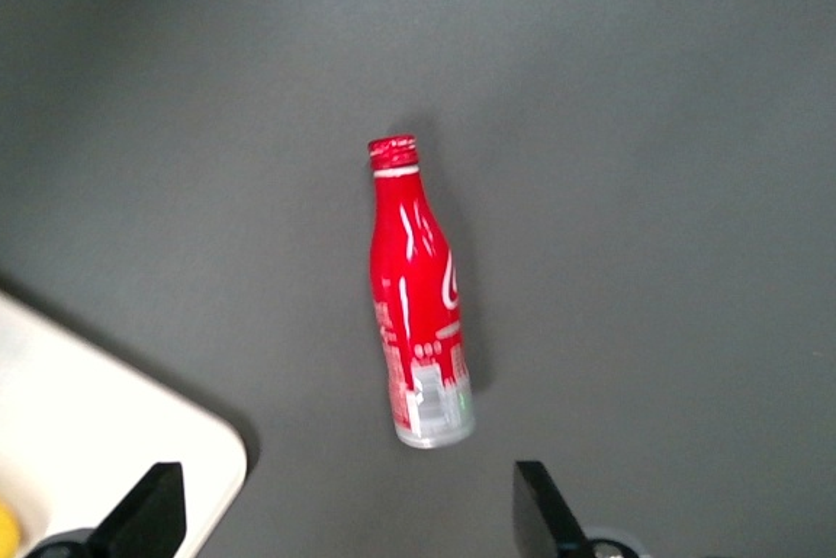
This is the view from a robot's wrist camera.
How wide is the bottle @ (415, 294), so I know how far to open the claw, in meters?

0.046 m.

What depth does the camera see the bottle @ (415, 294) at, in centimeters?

30.2 cm.

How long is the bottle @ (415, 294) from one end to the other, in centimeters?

17.2 cm.

